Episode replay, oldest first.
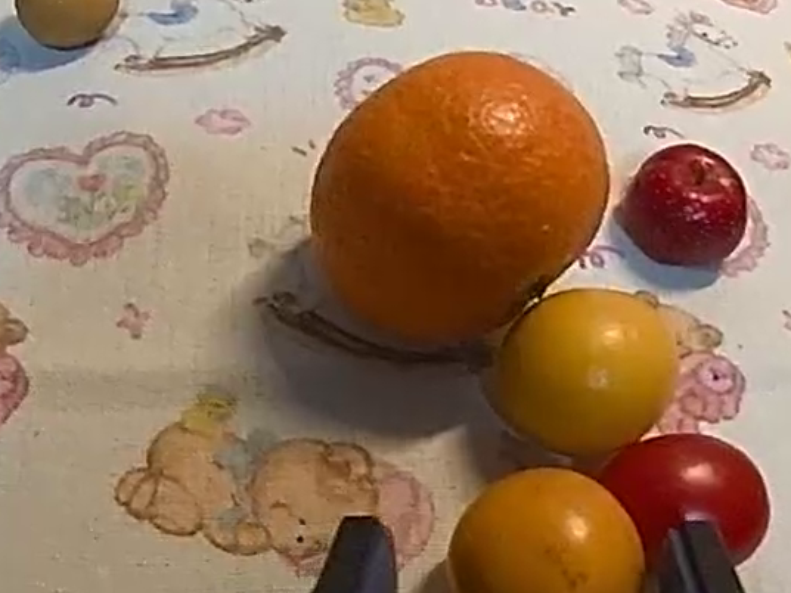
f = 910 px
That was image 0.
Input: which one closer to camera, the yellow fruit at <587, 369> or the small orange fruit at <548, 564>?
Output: the small orange fruit
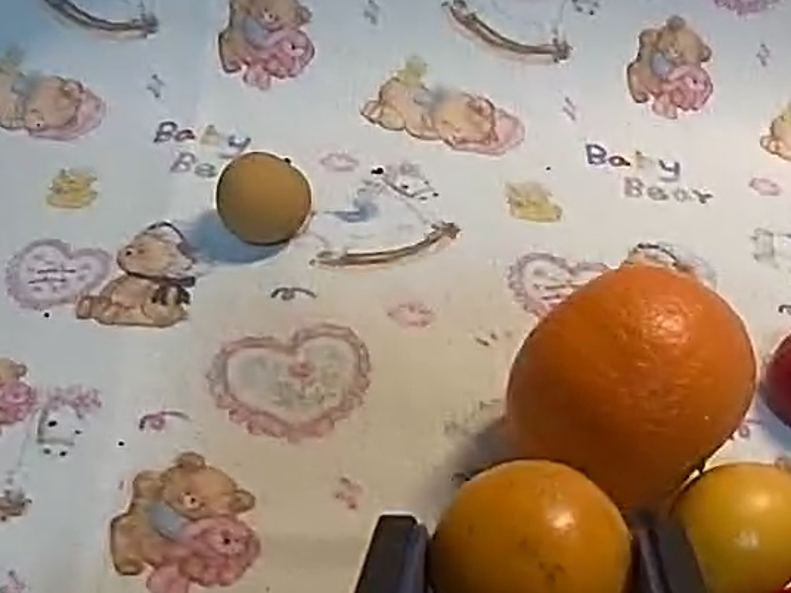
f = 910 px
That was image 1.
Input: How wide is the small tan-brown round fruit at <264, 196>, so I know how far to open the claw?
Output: ~2.4 centimeters
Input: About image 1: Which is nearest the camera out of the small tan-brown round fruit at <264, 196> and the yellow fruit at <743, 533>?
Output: the yellow fruit
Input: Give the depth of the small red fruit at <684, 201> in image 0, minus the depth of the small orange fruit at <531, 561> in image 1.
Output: 6.9 centimeters
